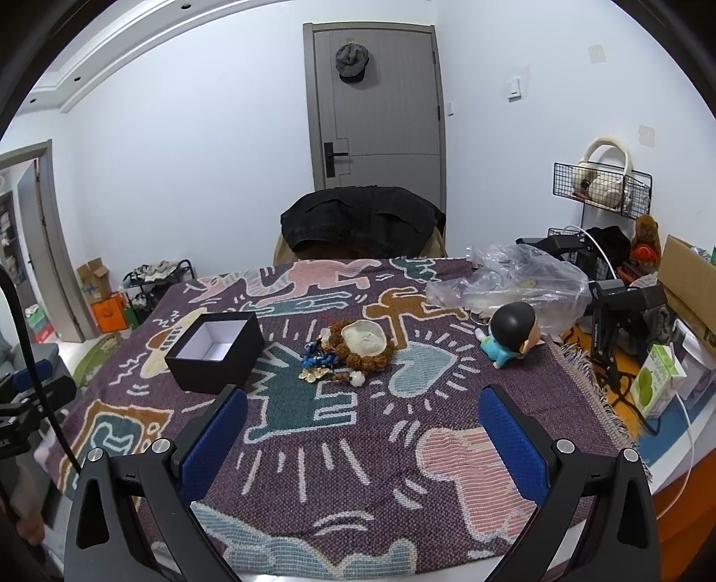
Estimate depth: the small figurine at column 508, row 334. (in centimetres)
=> It's about 29.1 cm away.
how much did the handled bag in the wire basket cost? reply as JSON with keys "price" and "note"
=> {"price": null, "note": "can't tell the price from a photo"}
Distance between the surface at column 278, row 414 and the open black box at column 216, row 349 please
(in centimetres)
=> I get 18.4 cm.
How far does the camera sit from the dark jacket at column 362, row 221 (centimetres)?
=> Around 79.1 cm.
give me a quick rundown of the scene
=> A table covered with a purple patterned cloth holds an open black box, a fuzzy brown item with small trinkets, a dark-haired figurine and some clear plastic wrap. Behind it are a chair with a dark garment over it and a closed grey door with a cap hanging on it. The right side is cluttered with a wire basket, cables and boxes, and two blue-padded gripper fingers show in the foreground.
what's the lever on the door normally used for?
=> It's used to open and close the door.
